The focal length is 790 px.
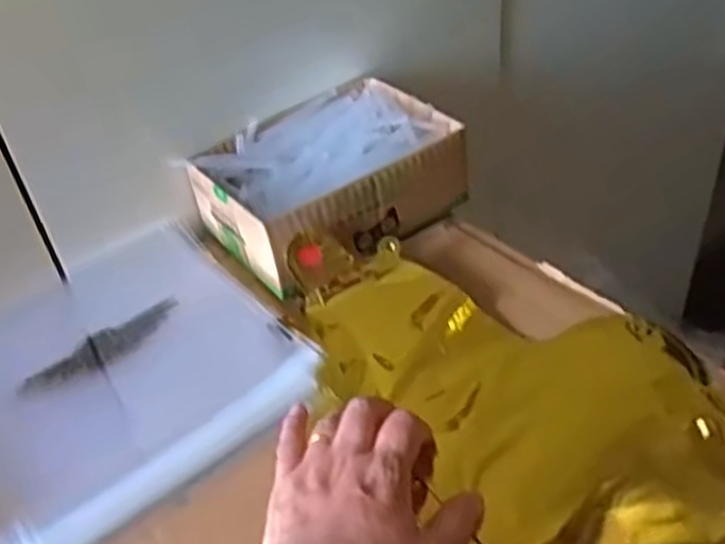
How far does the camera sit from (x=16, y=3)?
0.674 metres

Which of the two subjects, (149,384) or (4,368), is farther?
(149,384)

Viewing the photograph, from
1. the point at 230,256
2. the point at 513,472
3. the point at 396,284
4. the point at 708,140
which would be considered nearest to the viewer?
the point at 513,472

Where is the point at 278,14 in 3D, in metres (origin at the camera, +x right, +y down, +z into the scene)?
(-0.080, -0.247, 0.753)

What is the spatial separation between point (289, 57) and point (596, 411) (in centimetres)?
46.1

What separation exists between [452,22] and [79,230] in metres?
0.394

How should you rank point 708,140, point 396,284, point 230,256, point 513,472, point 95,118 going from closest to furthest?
1. point 513,472
2. point 396,284
3. point 230,256
4. point 95,118
5. point 708,140

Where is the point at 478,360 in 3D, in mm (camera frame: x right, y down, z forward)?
(75, 57, 516)

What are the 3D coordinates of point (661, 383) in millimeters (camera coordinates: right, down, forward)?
(175, 65, 468)

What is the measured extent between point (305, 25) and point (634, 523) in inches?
21.51

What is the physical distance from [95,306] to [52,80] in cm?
21.4

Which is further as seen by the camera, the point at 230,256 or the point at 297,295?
the point at 230,256

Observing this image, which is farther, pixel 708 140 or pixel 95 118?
pixel 708 140

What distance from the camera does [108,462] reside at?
2.003 ft

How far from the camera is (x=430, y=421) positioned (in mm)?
487

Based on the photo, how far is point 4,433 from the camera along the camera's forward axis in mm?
562

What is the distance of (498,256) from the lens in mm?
593

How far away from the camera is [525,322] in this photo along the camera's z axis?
1.764 ft

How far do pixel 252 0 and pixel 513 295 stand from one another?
0.393m

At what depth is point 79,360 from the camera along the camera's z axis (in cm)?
54.2

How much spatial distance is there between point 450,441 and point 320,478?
0.098 meters

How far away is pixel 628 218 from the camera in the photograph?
1.639 metres

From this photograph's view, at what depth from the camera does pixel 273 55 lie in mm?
761
